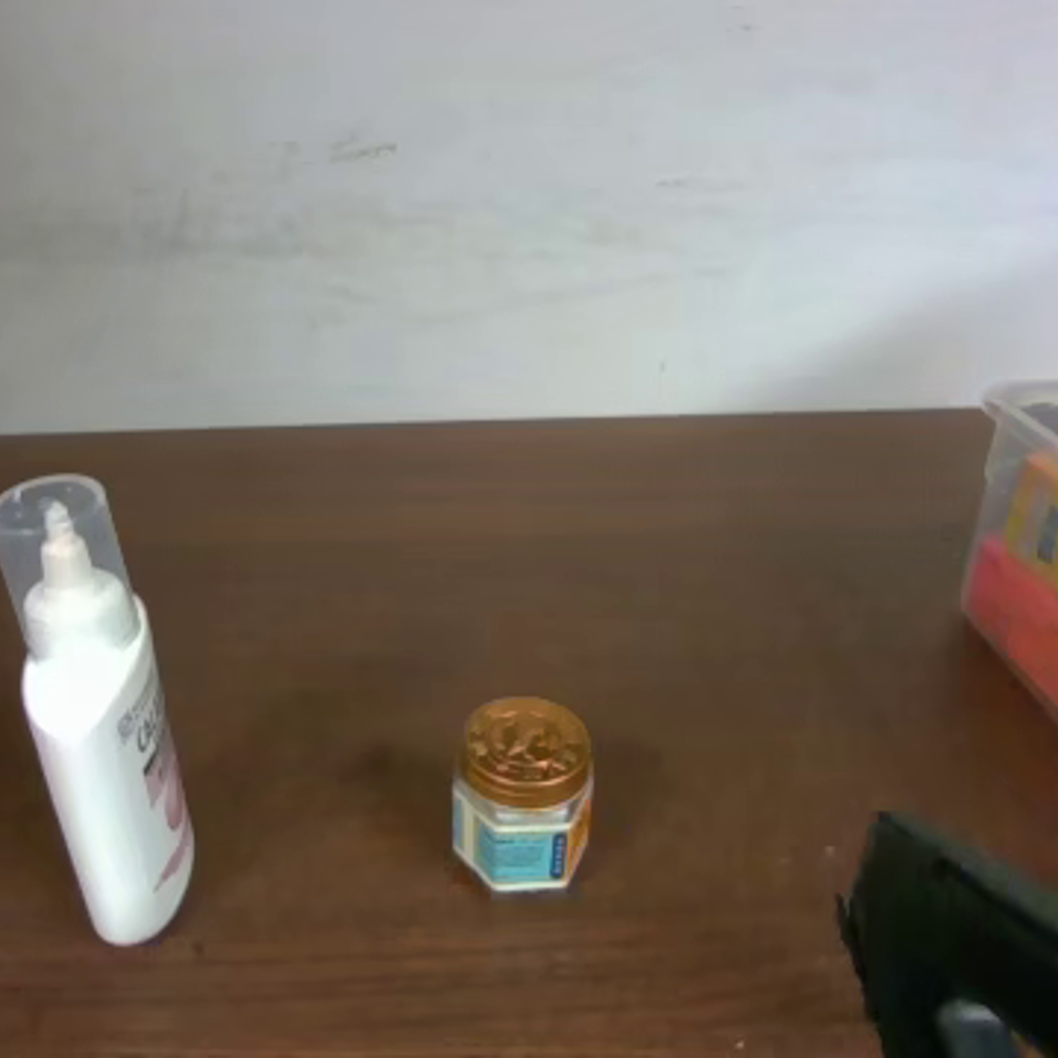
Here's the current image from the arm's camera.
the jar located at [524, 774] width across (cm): 4.1
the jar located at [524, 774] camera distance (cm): 28.0
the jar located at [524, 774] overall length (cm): 5.9
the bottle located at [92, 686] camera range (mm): 240
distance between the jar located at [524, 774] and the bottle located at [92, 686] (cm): 12.5
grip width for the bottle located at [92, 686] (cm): 3.3
